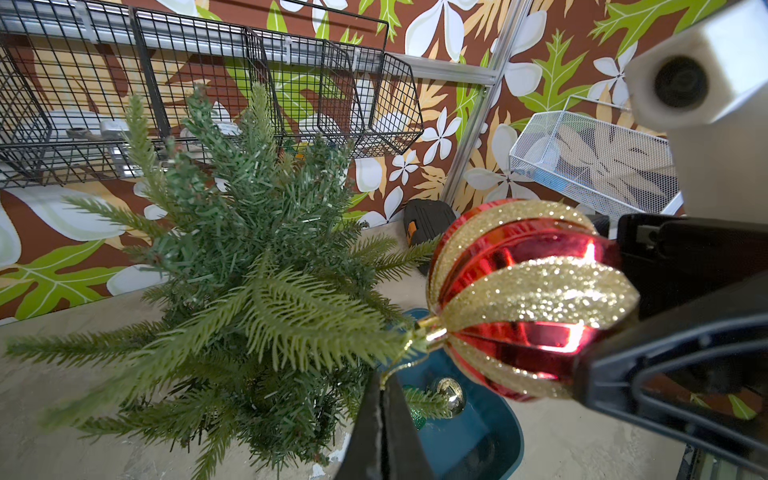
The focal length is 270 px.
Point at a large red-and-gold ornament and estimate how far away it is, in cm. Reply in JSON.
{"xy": [529, 291], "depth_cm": 8.2}
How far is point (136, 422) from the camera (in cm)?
16.0
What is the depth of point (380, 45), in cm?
48.8
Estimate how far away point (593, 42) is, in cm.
52.6
